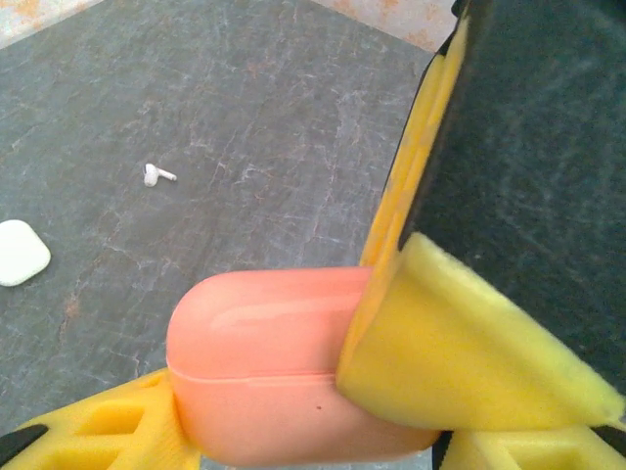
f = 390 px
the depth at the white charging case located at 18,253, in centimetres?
Roughly 31.9 cm.
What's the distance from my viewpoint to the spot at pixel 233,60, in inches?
It's about 20.3 in away.
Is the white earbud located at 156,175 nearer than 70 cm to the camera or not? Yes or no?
yes
